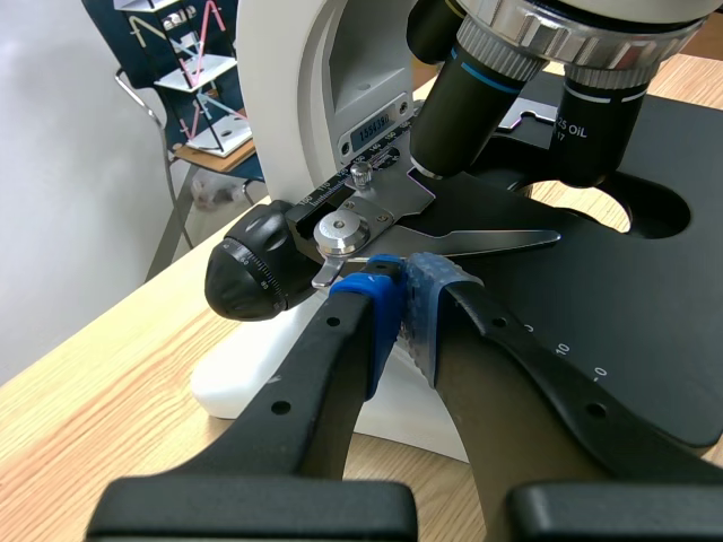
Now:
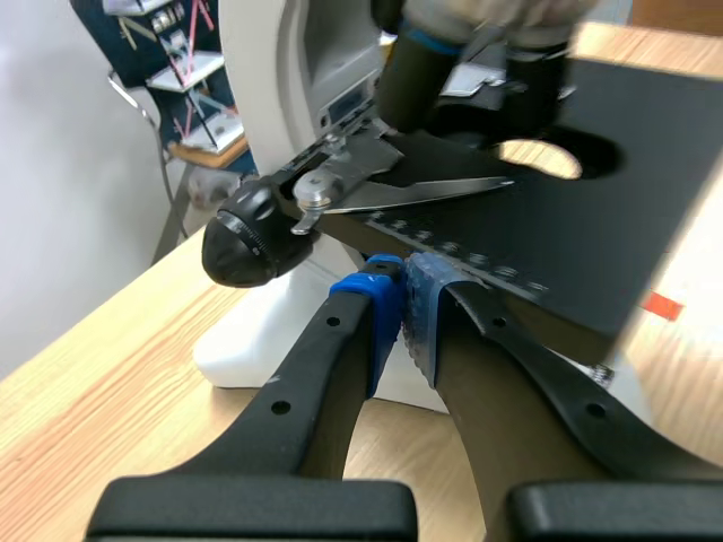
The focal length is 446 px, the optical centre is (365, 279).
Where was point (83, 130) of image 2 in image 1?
[87, 127]
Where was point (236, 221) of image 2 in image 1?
[244, 251]
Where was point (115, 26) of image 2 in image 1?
[124, 22]
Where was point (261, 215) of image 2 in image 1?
[272, 245]
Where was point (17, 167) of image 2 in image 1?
[18, 163]
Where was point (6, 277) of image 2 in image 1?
[2, 274]
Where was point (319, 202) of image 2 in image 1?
[342, 250]
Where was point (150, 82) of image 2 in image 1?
[158, 81]
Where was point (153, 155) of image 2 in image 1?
[157, 154]
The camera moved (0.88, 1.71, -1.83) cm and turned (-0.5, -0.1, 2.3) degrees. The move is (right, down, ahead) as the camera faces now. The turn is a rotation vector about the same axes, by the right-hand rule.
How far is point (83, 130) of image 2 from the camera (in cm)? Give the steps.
Same point in image 1: (87, 127)
Lens distortion: small
Corrected for the turn = (87, 127) rotated by (0.5, 0.1, -2.3) degrees = (81, 134)
Disparity in y = 134 - 130 = 4 px, too small to triangulate
Estimated depth ≈ 115.8 cm
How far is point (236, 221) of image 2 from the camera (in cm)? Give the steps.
Same point in image 1: (244, 251)
Lens distortion: small
Corrected for the turn = (244, 251) rotated by (0.5, 0.1, -2.3) degrees = (244, 252)
Disparity in y = 252 - 221 = 31 px
Pixels from centre = 252 - 279 = -27 px
Depth = (focal length · move down - pixels from centre · move ahead) / disparity = (446 · 1.71 - (-27) · (-1.83)) / 31 = (762.66 - 49.41) / 31 = 713.25 / 31 = 23.0 cm
